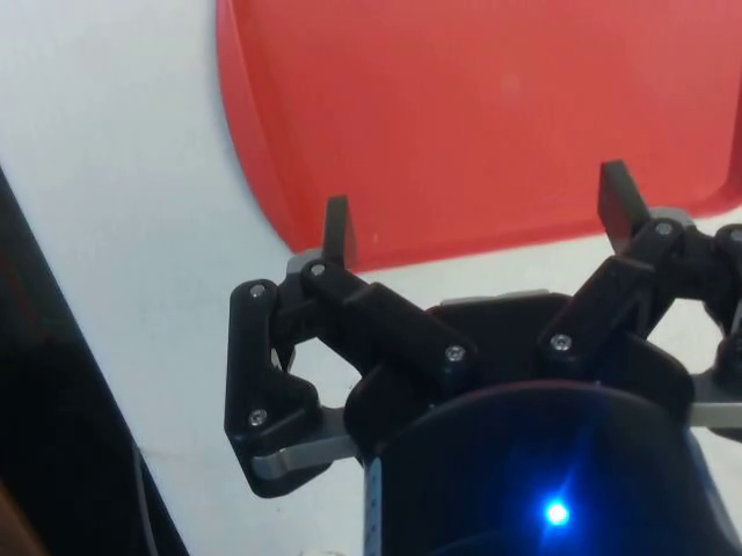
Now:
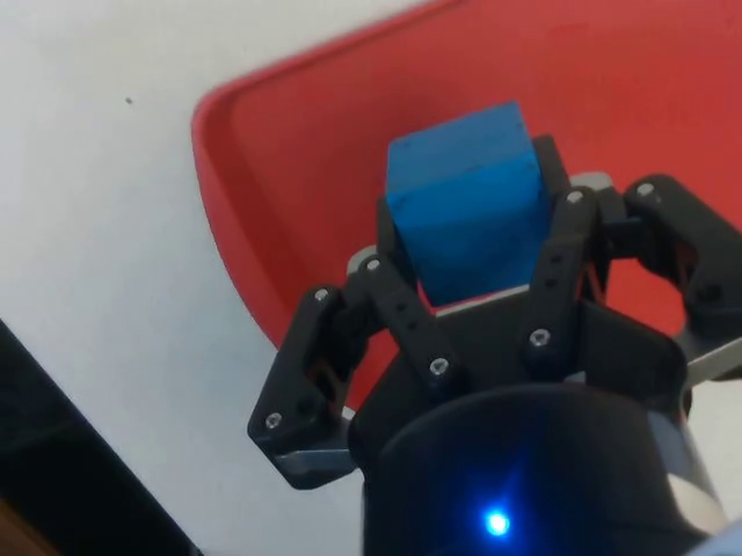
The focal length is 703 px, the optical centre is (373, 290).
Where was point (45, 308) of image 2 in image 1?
[33, 126]
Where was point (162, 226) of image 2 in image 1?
[166, 61]
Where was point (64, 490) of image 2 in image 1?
out of view
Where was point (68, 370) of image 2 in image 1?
[38, 193]
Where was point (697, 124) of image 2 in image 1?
[600, 46]
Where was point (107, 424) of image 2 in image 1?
[60, 255]
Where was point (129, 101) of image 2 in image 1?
out of view
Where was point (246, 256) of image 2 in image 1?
[244, 93]
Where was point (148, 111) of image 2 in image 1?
out of view
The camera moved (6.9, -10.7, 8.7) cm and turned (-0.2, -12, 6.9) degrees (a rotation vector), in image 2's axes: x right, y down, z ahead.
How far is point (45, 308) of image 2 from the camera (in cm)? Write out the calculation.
Match in image 1: (33, 126)
Lens distortion: small
Corrected for the turn = (33, 126) rotated by (0.2, 12, -6.9) degrees = (184, 166)
Shift in y = 166 - 308 = -142 px
Pixels from centre = 166 - 290 = -124 px
Depth = (focal length * move down - pixels from centre * move ahead) / shift = (703 * (-10.7) - (-124) * 8.7) / (-142) = (-7522.1 - (-1078.8)) / (-142) = -6443.3 / (-142) = 45.4 cm
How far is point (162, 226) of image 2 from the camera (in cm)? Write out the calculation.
Match in image 1: (166, 61)
Lens distortion: small
Corrected for the turn = (166, 61) rotated by (0.2, 12, -6.9) degrees = (294, 85)
Shift in y = 85 - 226 = -141 px
Pixels from centre = 85 - 290 = -205 px
Depth = (focal length * move down - pixels from centre * move ahead) / shift = (703 * (-10.7) - (-205) * 8.7) / (-141) = (-7522.1 - (-1783.5)) / (-141) = -5738.6 / (-141) = 40.7 cm
